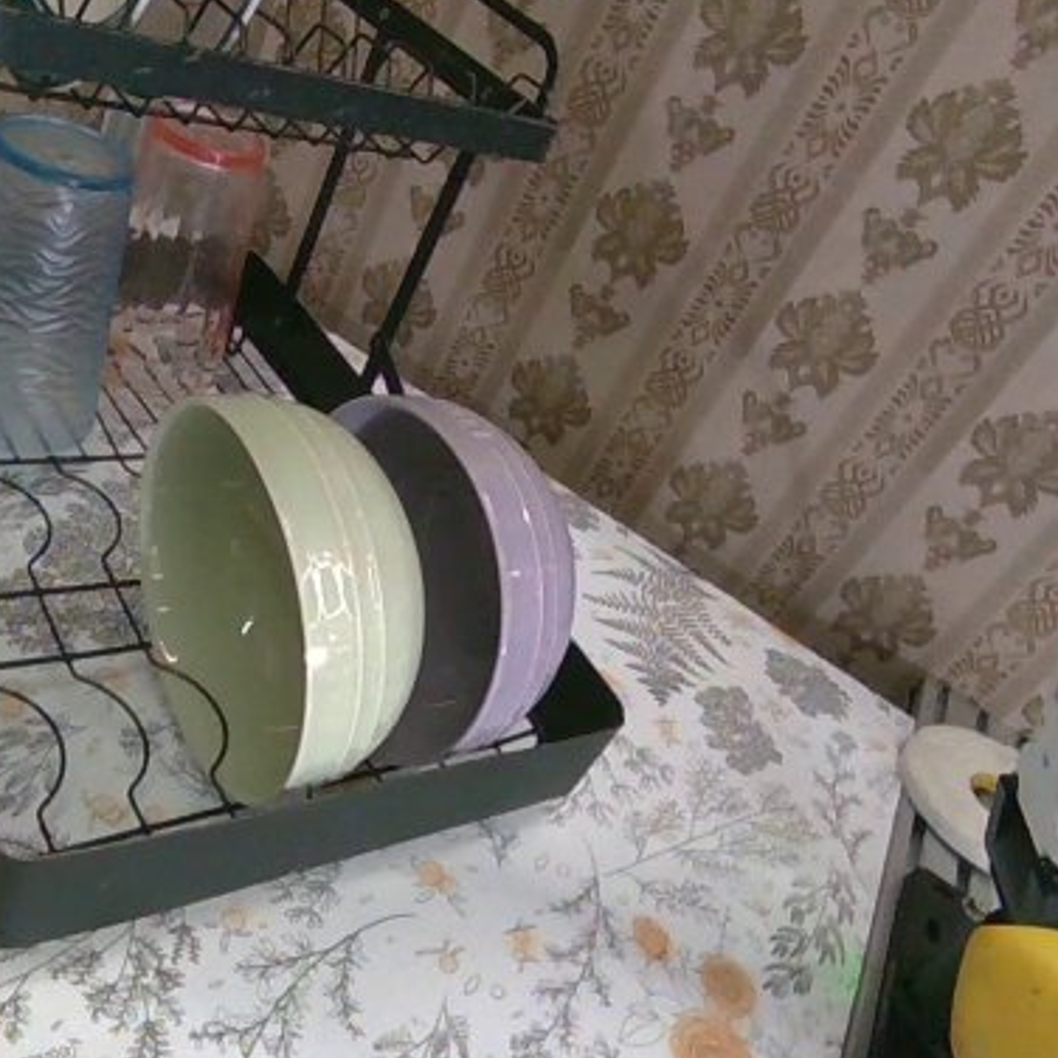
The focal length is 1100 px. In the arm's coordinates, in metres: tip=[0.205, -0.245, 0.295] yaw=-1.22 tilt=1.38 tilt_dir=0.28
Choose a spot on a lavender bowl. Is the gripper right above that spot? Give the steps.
Lavender bowl: at (493, 541)
Where the gripper would land: below the image
Gap right in the image: about 0.086 m
Gap up in the image: about 0.270 m
Image right, in the arm's axes = (cos(yaw), sin(yaw)) = (cos(-1.22), sin(-1.22)) = (0.344, -0.939)
Image up, in the arm's axes = (-sin(yaw), cos(yaw)) = (0.939, 0.344)
Move = gap right * image right + gap up * image up = 0.086 * (0.344, -0.939) + 0.270 * (0.939, 0.344) = (0.283, 0.012) m
Target = tip + move = (0.205, -0.245) + (0.283, 0.012) = (0.488, -0.233) m
Length of the move = sqrt(0.283^2 + 0.012^2) = 0.283 m
Lined up (within 0.02 m)? 0.283 >= 0.02, so no
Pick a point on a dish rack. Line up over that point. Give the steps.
Dish rack: at (12, 640)
Where the gripper would land: below the image
Gap right in the image: about -0.076 m
Gap up in the image: about 0.312 m
Image right, in the arm's axes = (cos(yaw), sin(yaw)) = (cos(-1.22), sin(-1.22)) = (0.344, -0.939)
Image up, in the arm's axes = (-sin(yaw), cos(yaw)) = (0.939, 0.344)
Move = gap right * image right + gap up * image up = -0.076 * (0.344, -0.939) + 0.312 * (0.939, 0.344) = (0.267, 0.179) m
Target = tip + move = (0.205, -0.245) + (0.267, 0.179) = (0.472, -0.066) m
Length of the move = sqrt(0.267^2 + 0.179^2) = 0.321 m
Lined up to begin with (within 0.02 m)? 0.321 >= 0.02, so no
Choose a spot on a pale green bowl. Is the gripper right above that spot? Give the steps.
Pale green bowl: at (226, 521)
Where the gripper would land: below the image
Gap right in the image: about -0.003 m
Gap up in the image: about 0.324 m
Image right, in the arm's axes = (cos(yaw), sin(yaw)) = (cos(-1.22), sin(-1.22)) = (0.344, -0.939)
Image up, in the arm's axes = (-sin(yaw), cos(yaw)) = (0.939, 0.344)
Move = gap right * image right + gap up * image up = -0.003 * (0.344, -0.939) + 0.324 * (0.939, 0.344) = (0.303, 0.114) m
Target = tip + move = (0.205, -0.245) + (0.303, 0.114) = (0.508, -0.131) m
Length of the move = sqrt(0.303^2 + 0.114^2) = 0.324 m
Lined up (within 0.02 m)? 0.324 >= 0.02, so no
